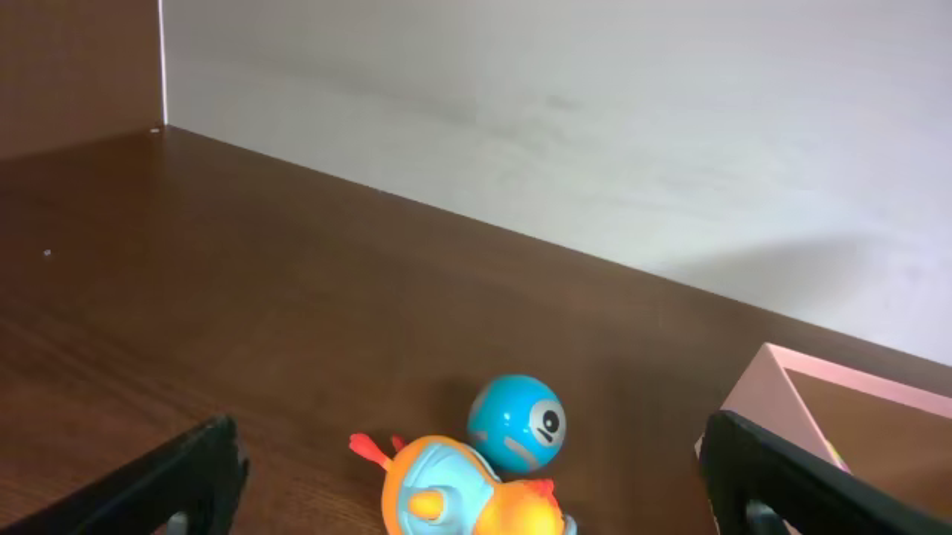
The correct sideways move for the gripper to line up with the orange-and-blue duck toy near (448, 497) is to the left.
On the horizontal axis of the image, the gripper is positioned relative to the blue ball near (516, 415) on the left.
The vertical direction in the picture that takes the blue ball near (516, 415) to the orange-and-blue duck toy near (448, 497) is down.
